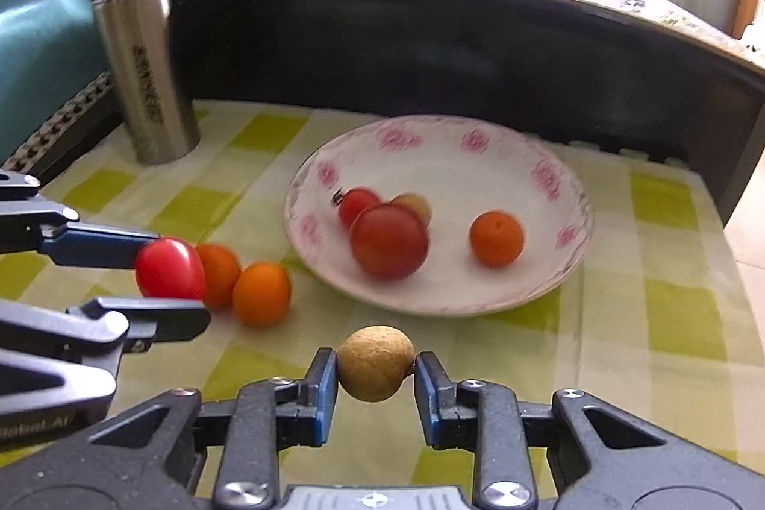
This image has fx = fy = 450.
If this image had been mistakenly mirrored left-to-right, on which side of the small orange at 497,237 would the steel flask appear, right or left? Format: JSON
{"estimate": "right"}

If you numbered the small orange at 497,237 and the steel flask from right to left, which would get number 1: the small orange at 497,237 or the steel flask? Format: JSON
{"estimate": "the small orange"}

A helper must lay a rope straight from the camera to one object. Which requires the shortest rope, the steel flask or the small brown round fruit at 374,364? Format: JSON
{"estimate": "the small brown round fruit"}

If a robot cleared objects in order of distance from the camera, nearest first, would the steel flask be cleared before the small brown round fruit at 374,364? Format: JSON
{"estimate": "no"}

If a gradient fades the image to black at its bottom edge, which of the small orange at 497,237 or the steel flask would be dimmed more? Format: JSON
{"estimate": "the small orange"}

